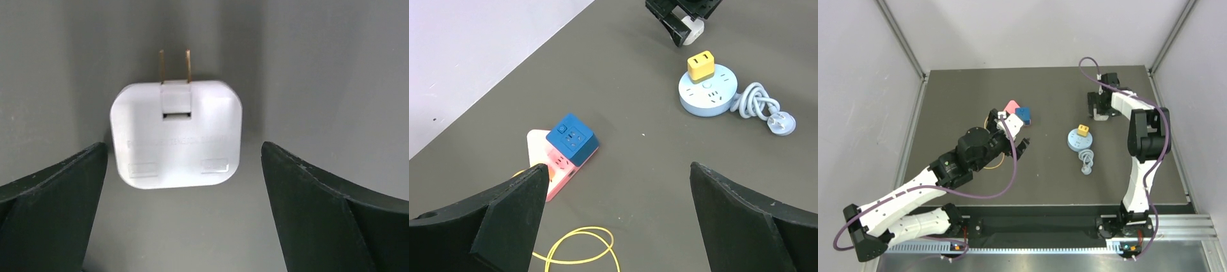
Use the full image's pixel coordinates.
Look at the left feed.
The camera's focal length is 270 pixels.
Say the depth of the flat white two-pin plug at x=176, y=134. Reply in plain English. The camera is 13.5 cm from the flat white two-pin plug at x=176, y=134.
What's the lateral misalignment of the flat white two-pin plug at x=176, y=134 relative to the jaws? Reply in plain English. About 0.4 cm to the left.
